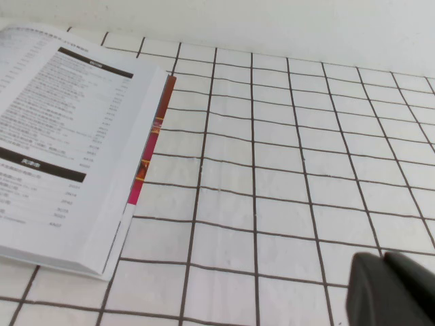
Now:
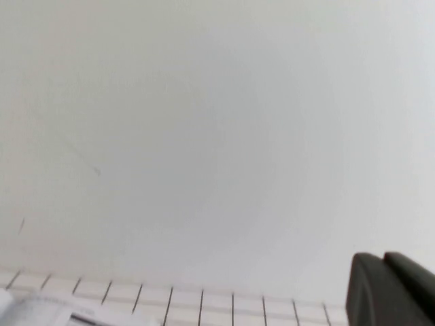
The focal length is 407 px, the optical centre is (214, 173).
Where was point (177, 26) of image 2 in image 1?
out of view
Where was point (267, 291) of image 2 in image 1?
[292, 50]
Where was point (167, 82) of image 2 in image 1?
out of view
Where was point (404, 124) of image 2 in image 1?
out of view
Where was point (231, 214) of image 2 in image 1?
out of view
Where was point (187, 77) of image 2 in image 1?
out of view
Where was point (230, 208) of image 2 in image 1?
out of view
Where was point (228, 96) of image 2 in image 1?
out of view
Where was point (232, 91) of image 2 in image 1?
out of view
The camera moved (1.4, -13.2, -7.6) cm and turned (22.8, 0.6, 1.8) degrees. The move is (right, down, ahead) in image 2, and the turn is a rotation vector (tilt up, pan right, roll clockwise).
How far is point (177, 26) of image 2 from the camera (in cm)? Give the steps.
Match in image 1: out of view, so can't triangulate
Depth ≈ 51.3 cm
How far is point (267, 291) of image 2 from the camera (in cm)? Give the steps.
Match in image 1: (292, 50)
Lens distortion: small
Without the rotation = (292, 50) rotated by (-22.8, -0.6, -1.8) degrees = (283, 213)
Parallax in y = 213 − 291 = -78 px
Pixels from centre = 213 − 173 = 40 px
Depth = (focal length × move down − pixels from centre × move ahead) ÷ parallax = (407 × (-13.2) − 40 × (-7.6)) ÷ (-78) = (-5372.4 − (-304)) ÷ (-78) = -5068.4 ÷ (-78) = 65.0 cm
